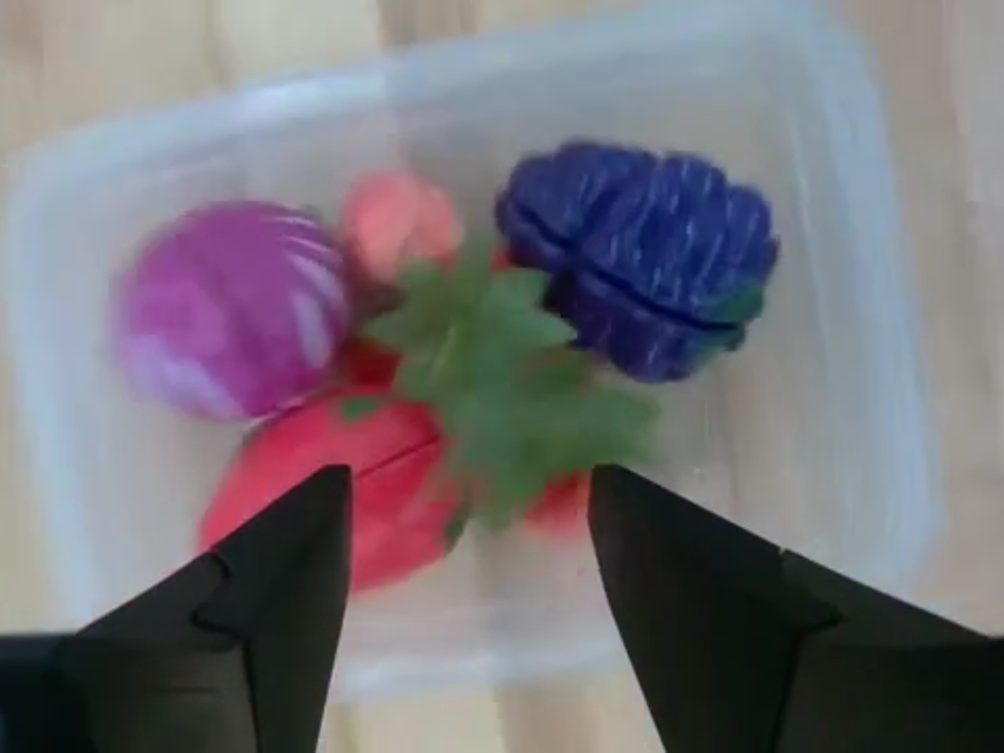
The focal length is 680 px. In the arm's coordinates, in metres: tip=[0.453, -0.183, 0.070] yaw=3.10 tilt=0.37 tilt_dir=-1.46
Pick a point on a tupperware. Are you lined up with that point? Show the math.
Tupperware: pixel (44, 419)
Where the gripper would land: (474, 477)
Offset right in the image ≈ -0.122 m
Offset up in the image ≈ 0.011 m
Image right, in the arm's axes = (cos(yaw), sin(yaw)) = (cos(3.10), sin(3.10)) = (-0.999, 0.042)
Image up, in the arm's axes = (-sin(yaw), cos(yaw)) = (-0.042, -0.999)
Move = offset right · image right + offset up · image up = -0.122 · (-0.999, 0.042) + 0.011 · (-0.042, -0.999) = (0.121, -0.016) m
Goal = tip + move = (0.453, -0.183) + (0.121, -0.016) = (0.574, -0.199) m
Length of the move = √(0.121² + (-0.016)²) = 0.122 m
Lined up (within 0.02 m)? 0.122 ≥ 0.02, so no
